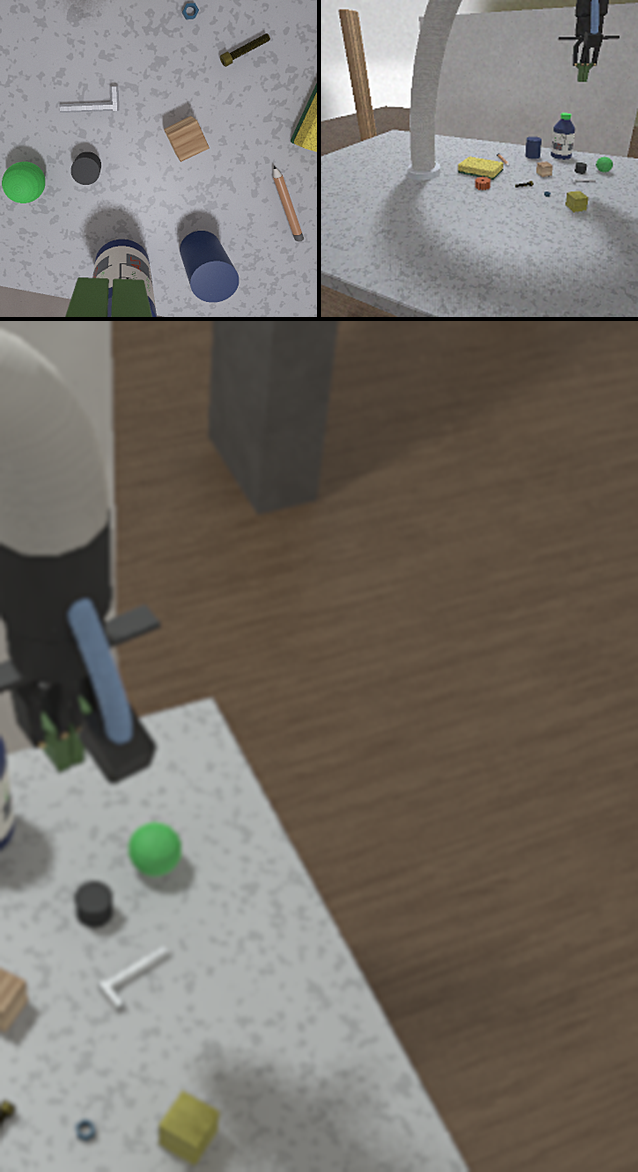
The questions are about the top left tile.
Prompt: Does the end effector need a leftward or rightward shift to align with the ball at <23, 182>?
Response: Left

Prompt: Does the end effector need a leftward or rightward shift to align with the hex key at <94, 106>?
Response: Left

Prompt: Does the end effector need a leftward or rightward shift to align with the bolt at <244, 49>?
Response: Right

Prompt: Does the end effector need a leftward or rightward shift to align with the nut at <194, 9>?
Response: Right

